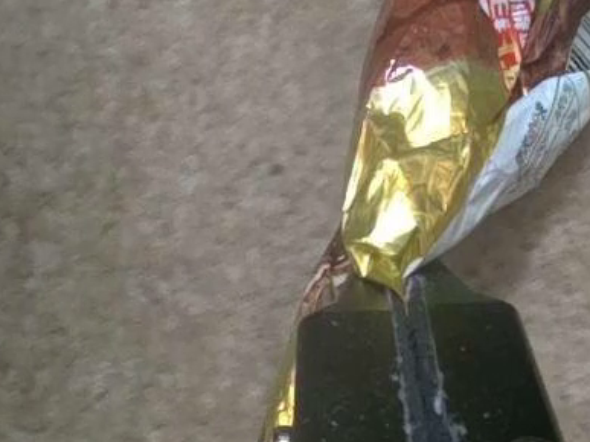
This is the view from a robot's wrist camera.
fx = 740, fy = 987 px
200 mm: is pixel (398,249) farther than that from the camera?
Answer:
no
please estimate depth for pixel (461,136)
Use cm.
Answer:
Close to 13.3 cm.
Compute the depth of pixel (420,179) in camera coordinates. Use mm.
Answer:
The camera is 132 mm from pixel (420,179).
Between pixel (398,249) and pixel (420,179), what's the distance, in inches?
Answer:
Best guess: 0.4 in.
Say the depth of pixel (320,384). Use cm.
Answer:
Close to 10.7 cm.
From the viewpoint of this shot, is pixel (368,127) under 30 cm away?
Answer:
yes
